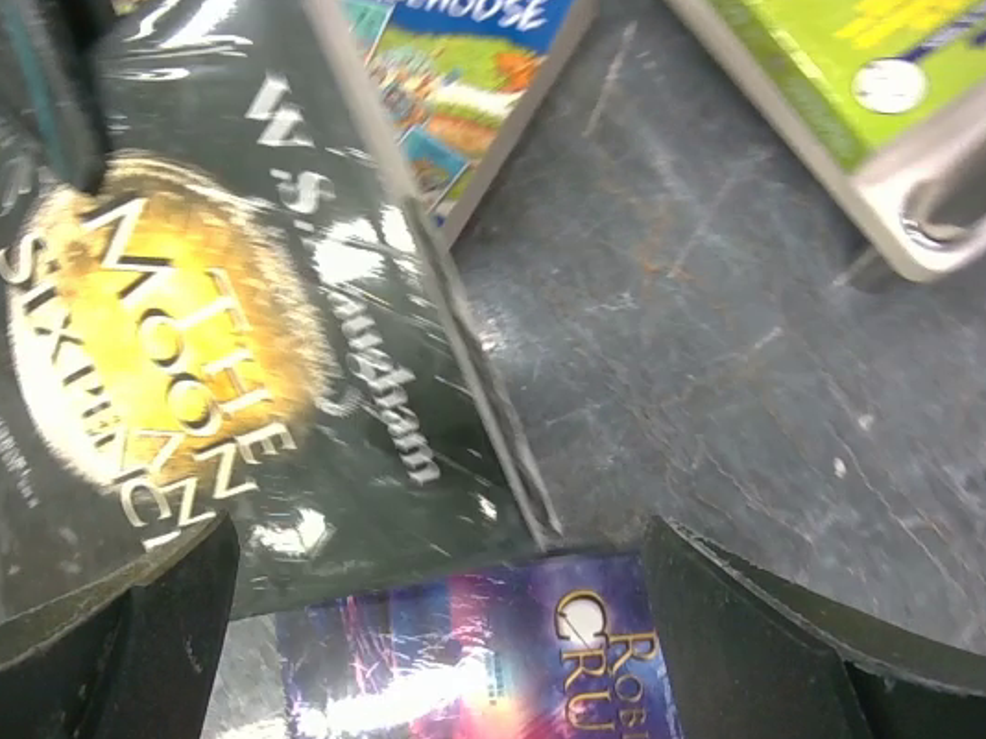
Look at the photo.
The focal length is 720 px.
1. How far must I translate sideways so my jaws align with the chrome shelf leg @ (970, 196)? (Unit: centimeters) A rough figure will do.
right 19 centimeters
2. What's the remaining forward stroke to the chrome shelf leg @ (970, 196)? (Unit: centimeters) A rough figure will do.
about 15 centimeters
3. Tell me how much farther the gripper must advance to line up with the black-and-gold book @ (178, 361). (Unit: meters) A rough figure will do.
about 0.06 meters
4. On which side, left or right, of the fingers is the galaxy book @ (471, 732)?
right
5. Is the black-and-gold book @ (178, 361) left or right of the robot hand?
left
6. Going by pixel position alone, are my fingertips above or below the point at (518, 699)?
above
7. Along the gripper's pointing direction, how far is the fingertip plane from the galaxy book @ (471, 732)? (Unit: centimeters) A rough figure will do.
about 3 centimeters
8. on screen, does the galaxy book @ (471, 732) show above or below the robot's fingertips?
below
